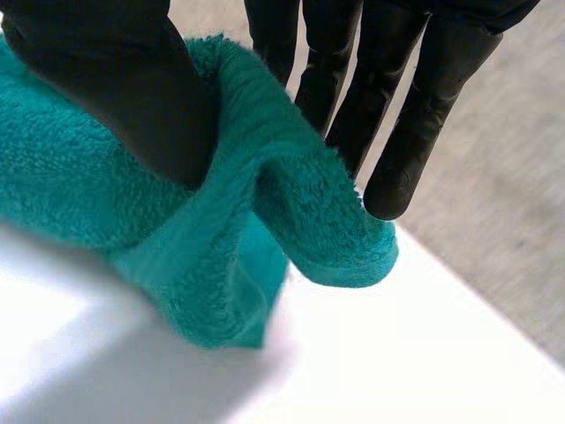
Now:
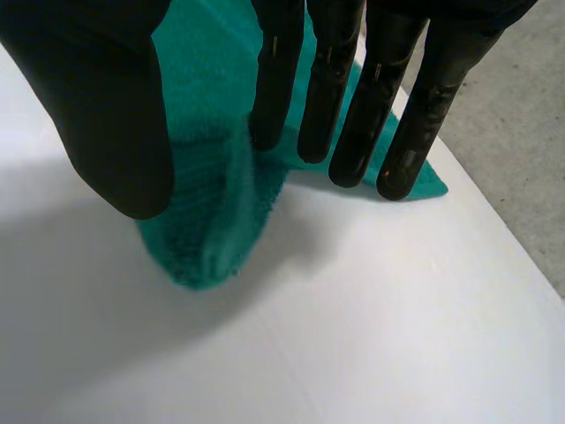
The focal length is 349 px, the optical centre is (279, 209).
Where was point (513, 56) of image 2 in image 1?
[435, 151]
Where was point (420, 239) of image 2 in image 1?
[409, 401]
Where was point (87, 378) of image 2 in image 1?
out of view
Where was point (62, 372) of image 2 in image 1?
out of view
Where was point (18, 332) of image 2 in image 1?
out of view
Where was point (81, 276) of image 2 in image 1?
out of view
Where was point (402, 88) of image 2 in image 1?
hidden
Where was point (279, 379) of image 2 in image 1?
out of view
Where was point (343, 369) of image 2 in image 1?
out of view
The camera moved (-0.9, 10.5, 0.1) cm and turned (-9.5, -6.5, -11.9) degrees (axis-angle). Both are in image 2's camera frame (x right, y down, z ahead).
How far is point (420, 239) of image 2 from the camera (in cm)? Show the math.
Match in image 1: (409, 401)
Lens distortion: small
Without the rotation = (409, 401) rotated by (9.5, 6.5, 11.9) degrees = (408, 363)
Parallax in y = 363 − 239 = 124 px
Pixels from centre = 363 − 209 = 154 px
Depth = (focal length × move down − pixels from centre × move ahead) ÷ parallax = (349 × 10.5 − 154 × 0.1) ÷ 124 = (3664.5 − 15.4) ÷ 124 = 3649.1 ÷ 124 = 29.4 cm
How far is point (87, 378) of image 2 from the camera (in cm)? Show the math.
Match in image 1: out of view, so can't triangulate
Depth by eye ≈ 9.7 cm
